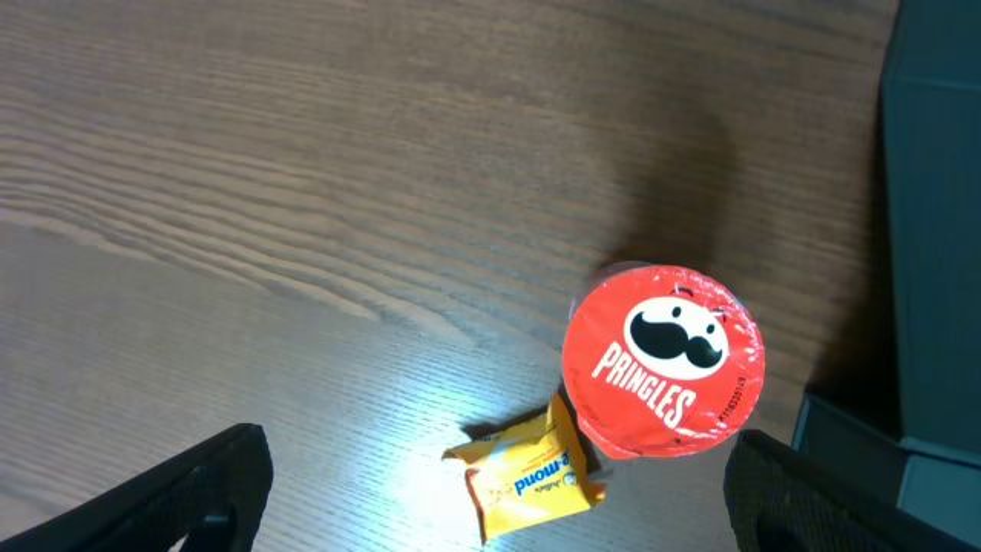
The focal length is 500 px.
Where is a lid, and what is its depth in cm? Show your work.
Pixel: (662, 351)
Edges: (563, 364), (763, 357)
Size in the image = √((763 − 563)² + (364 − 357)²) = 200 px
Actual size ≈ 7.0 cm
Depth = focal length × actual size / size in the image = 500 × 7.0 / 200 = 17.5 cm
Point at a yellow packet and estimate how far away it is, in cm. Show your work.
Pixel: (529, 485)
Edges: (473, 498), (580, 448)
Size in the image = √((580 − 473)² + (498 − 448)²) = 118 px
Actual size ≈ 6.4 cm
Depth = focal length × actual size / size in the image = 500 × 6.4 / 118 = 27.1 cm
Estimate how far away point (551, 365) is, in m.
0.285
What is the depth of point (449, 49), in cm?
28.8
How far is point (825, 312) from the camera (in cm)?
25.9
